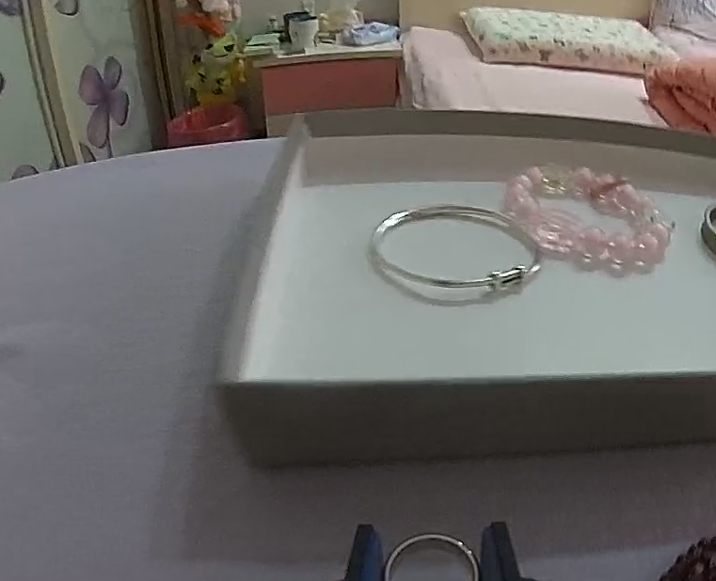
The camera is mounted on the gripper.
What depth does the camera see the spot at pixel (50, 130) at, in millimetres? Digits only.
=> 1281
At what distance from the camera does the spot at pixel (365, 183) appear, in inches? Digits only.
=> 12.0
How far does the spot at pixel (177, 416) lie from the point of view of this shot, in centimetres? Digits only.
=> 18.3
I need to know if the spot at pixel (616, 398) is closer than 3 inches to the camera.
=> Nope.
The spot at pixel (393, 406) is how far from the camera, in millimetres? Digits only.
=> 145
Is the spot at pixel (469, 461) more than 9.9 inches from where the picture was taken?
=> Nope.
